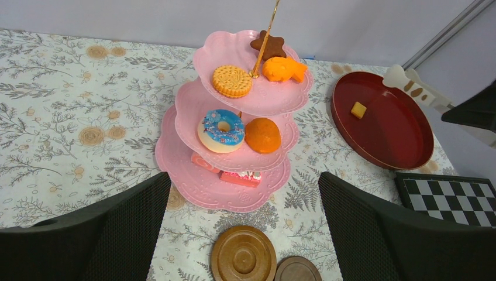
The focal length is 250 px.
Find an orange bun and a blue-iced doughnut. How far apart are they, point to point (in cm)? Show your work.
Orange bun: pixel (262, 134), depth ≈ 38.4 cm
Blue-iced doughnut: pixel (221, 127), depth ≈ 36.5 cm
Gap in the image plane ≈ 6.2 cm
Depth gap = 38.4 - 36.5 = 1.9 cm
Straight-line distance = √(gap in the image plane² + depth gap²) = √(6.2² + 1.9²) = 6.5 cm
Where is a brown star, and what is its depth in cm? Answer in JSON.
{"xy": [274, 51], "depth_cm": 34.1}
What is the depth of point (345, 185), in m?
0.12
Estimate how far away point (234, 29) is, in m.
0.59
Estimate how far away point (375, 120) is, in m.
0.66
